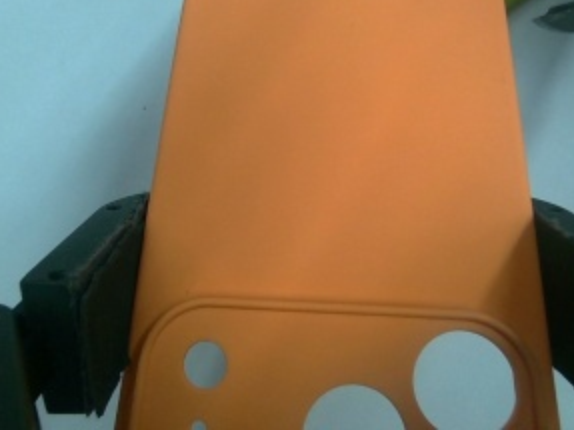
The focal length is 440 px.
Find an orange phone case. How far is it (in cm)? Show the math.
Pixel: (339, 241)
Opposite edges: (153, 190), (527, 190)
Size in the image = 527 - 153 = 374 px
Real size: about 6.7 cm
Depth = focal length * real size / size in the image = 440 * 6.7 / 374 = 7.9 cm
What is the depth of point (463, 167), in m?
0.079
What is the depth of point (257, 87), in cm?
8.3
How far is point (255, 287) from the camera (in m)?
0.074
